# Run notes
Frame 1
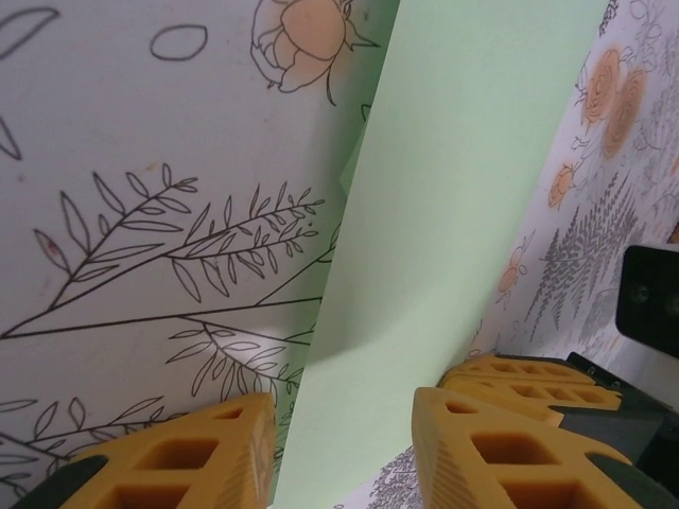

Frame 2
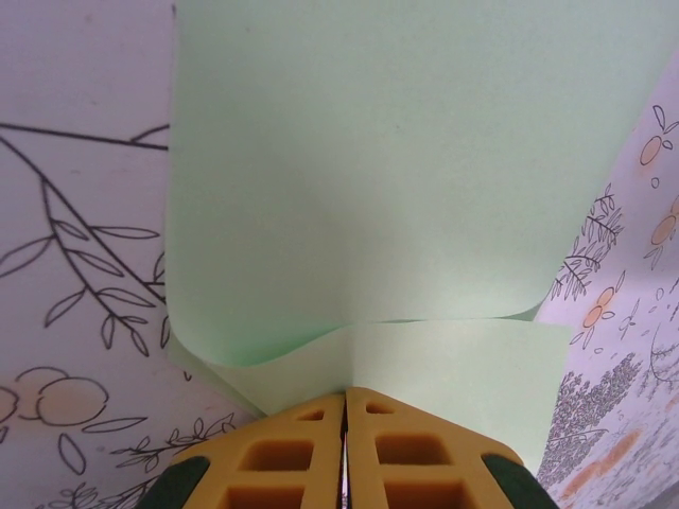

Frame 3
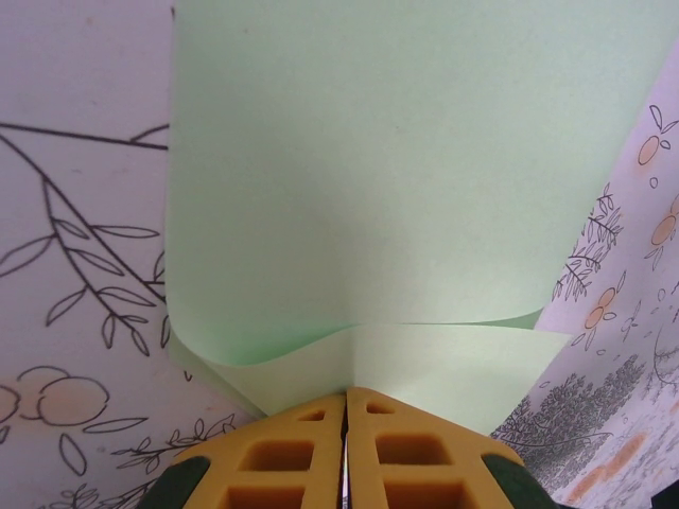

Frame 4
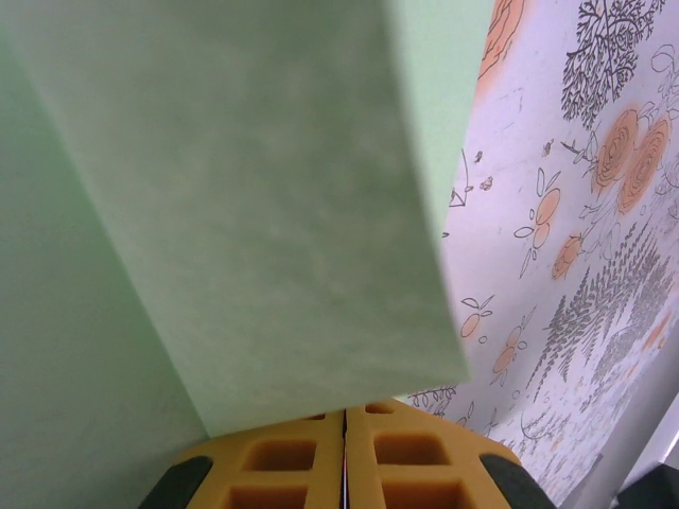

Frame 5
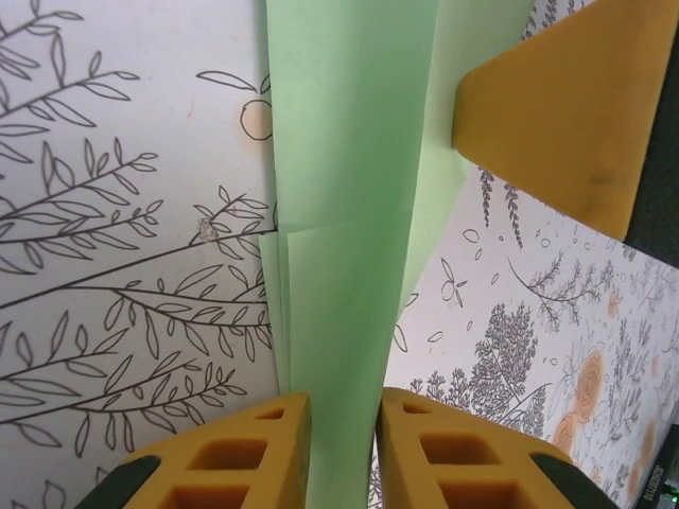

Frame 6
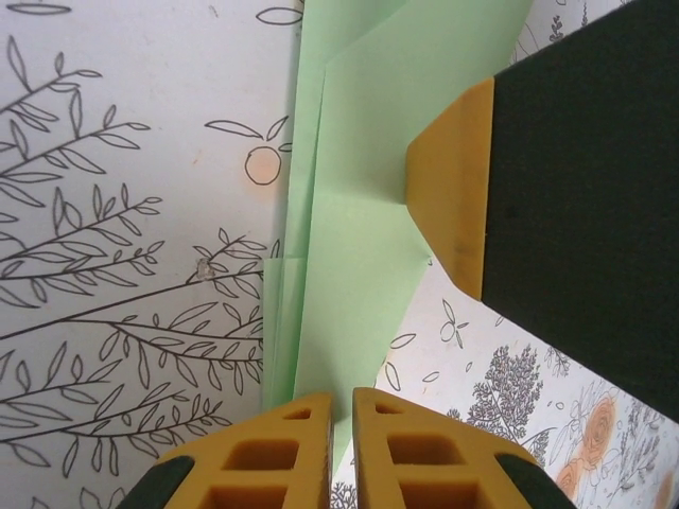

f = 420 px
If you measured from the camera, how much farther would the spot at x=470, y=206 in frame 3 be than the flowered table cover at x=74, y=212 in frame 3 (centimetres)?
3.5 cm
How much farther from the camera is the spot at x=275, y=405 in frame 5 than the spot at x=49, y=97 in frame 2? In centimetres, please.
3.9 cm
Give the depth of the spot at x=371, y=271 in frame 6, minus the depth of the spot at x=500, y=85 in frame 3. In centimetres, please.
3.2 cm
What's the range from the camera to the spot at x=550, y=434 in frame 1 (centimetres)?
6.8 cm
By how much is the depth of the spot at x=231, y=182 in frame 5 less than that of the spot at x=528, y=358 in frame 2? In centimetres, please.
4.3 cm
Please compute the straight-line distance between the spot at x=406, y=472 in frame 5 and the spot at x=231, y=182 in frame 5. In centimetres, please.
5.8 cm
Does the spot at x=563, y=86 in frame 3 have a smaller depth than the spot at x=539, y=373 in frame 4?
yes
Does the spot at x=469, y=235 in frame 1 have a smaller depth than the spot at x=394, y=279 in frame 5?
no
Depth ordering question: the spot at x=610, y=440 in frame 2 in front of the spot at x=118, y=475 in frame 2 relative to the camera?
no
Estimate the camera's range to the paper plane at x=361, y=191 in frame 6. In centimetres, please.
10.2 cm
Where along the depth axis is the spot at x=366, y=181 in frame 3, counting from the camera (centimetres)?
7.0 cm
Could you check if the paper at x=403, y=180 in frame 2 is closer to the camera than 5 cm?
no
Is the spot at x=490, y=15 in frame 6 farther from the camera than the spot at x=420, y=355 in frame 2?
yes
